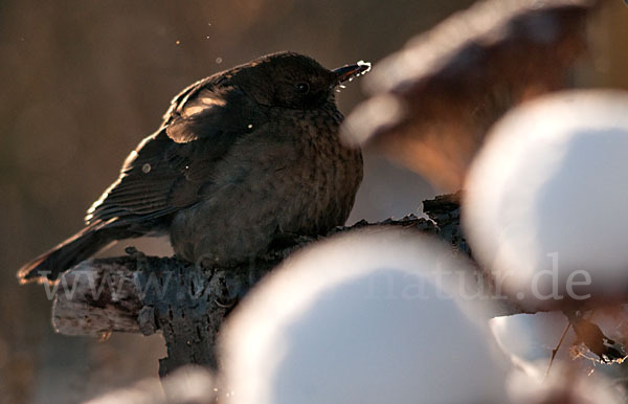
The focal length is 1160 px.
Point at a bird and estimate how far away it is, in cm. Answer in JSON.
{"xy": [230, 167], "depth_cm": 75.8}
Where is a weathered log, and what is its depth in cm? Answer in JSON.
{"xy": [200, 291], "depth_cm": 69.5}
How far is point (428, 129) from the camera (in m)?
0.626
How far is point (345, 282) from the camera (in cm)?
43.6
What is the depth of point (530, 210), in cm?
45.1
